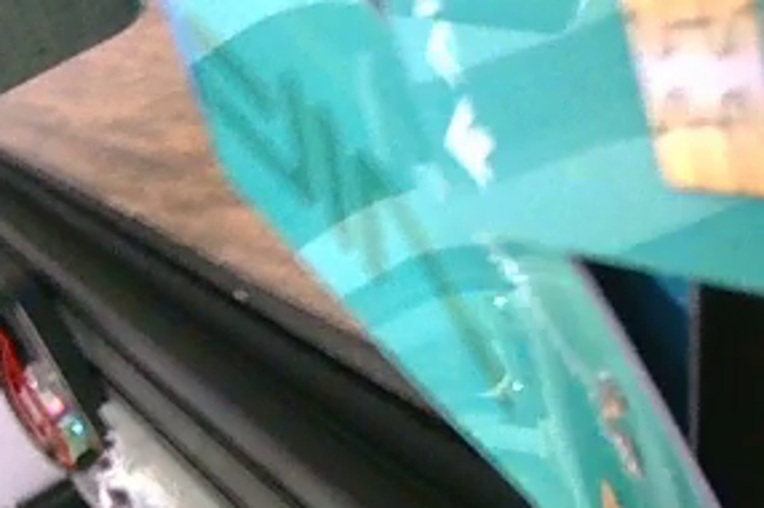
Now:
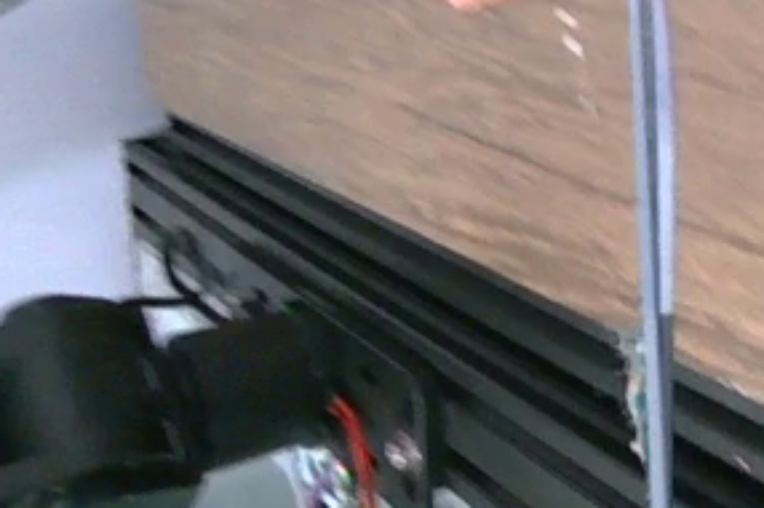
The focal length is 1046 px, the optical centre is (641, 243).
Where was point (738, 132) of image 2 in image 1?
out of view
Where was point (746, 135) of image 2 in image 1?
out of view
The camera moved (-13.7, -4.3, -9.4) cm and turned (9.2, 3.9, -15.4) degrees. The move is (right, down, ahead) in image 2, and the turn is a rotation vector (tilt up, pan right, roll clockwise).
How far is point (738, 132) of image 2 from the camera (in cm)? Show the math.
Match in image 1: out of view, so can't triangulate
Depth by eye ≈ 26.6 cm
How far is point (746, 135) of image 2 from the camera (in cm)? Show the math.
Match in image 1: out of view, so can't triangulate
Depth by eye ≈ 26.4 cm
